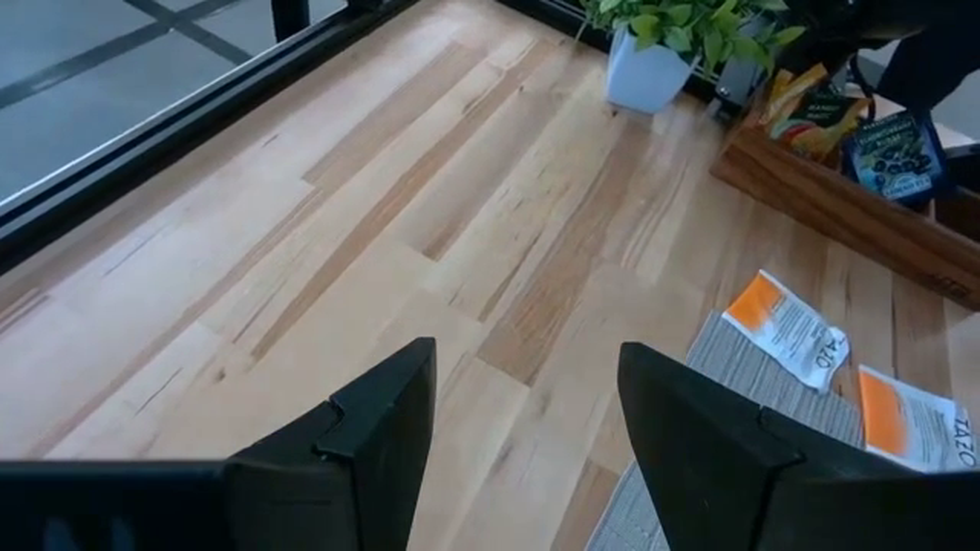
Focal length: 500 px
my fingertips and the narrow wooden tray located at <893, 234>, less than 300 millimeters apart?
No

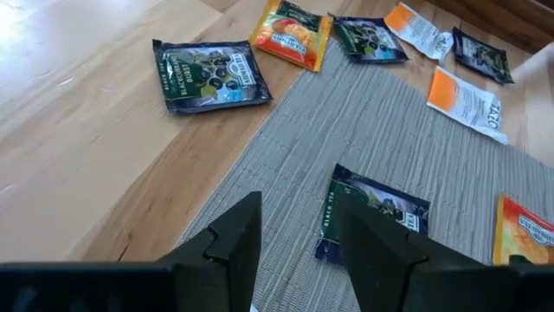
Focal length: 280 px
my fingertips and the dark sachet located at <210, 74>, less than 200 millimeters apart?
Yes

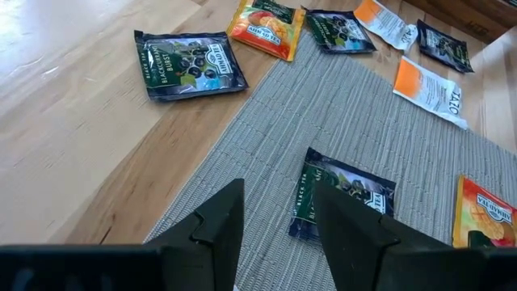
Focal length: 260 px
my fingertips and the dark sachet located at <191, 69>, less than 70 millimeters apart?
No

